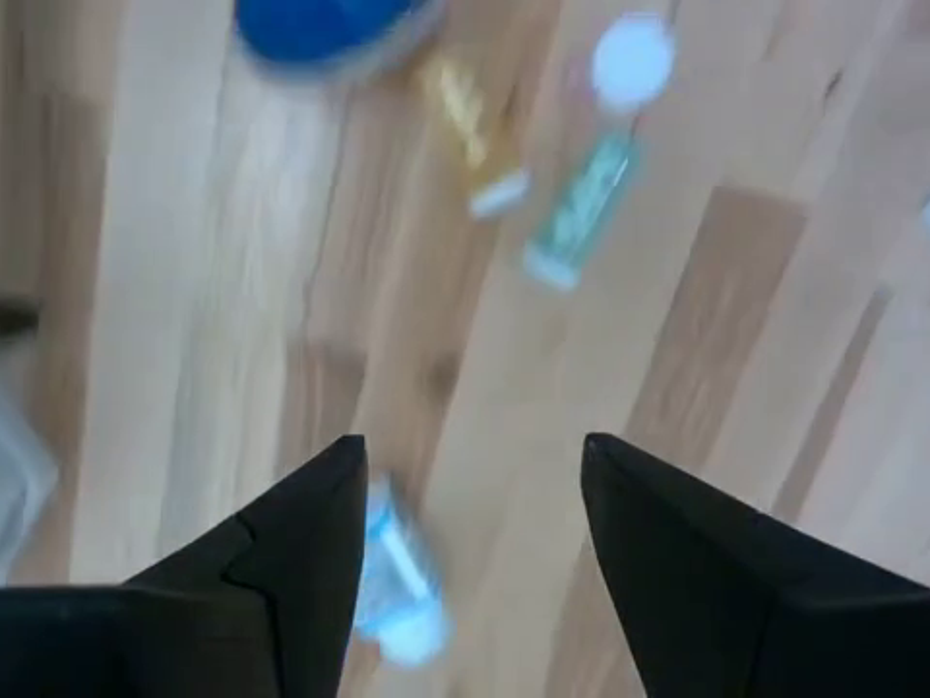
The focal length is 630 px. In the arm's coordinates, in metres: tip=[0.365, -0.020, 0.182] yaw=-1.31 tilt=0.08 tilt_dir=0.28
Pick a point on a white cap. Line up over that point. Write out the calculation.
White cap: pixel (632, 59)
Spot straight below the gripper: (441, 289)
Error right in the image ≈ 0.061 m
Error up in the image ≈ 0.087 m
Image right, in the arm's axes = (cos(yaw), sin(yaw)) = (cos(-1.31), sin(-1.31)) = (0.258, -0.966)
Image up, in the arm's axes = (-sin(yaw), cos(yaw)) = (0.966, 0.258)
Move = error right * image right + error up * image up = 0.061 * (0.258, -0.966) + 0.087 * (0.966, 0.258) = (0.100, -0.036) m
Goal = tip + move = (0.365, -0.020) + (0.100, -0.036) = (0.465, -0.056) m
Distance to move = sqrt(0.100^2 + (-0.036)^2) = 0.106 m
Lined up already (within 0.02 m)? 0.106 >= 0.02, so no
